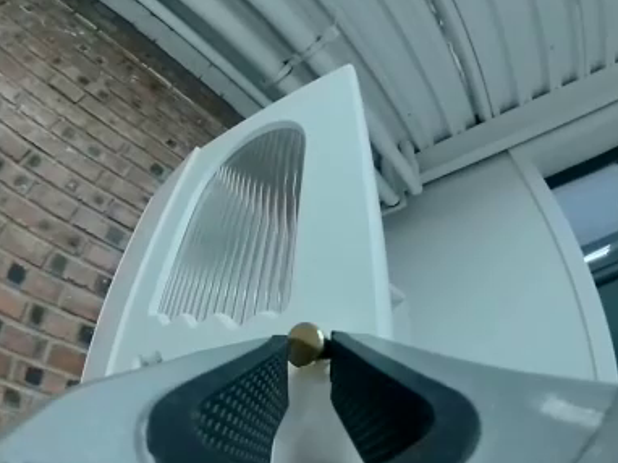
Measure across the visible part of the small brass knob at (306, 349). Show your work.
Actual size ~ 1.8 cm
Endpoints: (306, 322), (306, 365)
Apparent size = 365 - 322 = 43 px
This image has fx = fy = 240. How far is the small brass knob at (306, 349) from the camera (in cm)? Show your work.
Distance = focal length * actual size / apparent size = 240 * 1.8 / 43 = 10.0 cm
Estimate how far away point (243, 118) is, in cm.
104.6
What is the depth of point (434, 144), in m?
1.547
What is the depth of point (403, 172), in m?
1.218
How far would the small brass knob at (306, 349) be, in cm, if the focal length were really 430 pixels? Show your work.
Distance = focal length * actual size / apparent size = 430 * 1.8 / 43 = 18.0 cm
